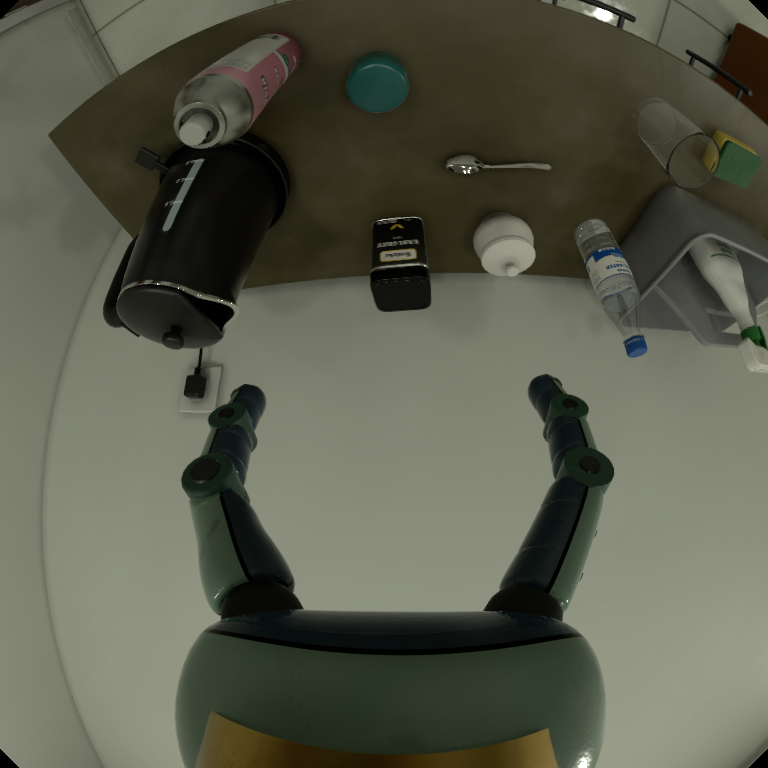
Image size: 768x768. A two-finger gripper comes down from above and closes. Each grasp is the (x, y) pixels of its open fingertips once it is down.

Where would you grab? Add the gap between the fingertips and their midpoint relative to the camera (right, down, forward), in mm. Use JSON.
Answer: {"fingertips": [[658, 170], [702, 123]], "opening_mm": 90, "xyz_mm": [322, -257, 166]}

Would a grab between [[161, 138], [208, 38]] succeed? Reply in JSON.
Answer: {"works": false, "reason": "slips"}

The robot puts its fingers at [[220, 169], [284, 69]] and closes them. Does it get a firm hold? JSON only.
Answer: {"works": false, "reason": "slips"}

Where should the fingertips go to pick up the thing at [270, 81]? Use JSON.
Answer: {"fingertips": [[174, 73], [258, 141]]}

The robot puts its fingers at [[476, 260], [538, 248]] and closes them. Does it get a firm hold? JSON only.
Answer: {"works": true}

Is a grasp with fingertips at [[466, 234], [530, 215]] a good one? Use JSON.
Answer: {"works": false, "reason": "slips"}

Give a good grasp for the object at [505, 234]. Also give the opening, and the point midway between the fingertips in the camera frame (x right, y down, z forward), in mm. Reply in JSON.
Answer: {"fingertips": [[476, 261], [538, 246]], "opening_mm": 90, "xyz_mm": [168, -177, 388]}

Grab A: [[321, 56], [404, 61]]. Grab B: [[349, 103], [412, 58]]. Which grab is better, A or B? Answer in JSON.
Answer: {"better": "B", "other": "blocked"}

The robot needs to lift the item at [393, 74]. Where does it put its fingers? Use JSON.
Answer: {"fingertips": [[336, 79], [417, 81]]}

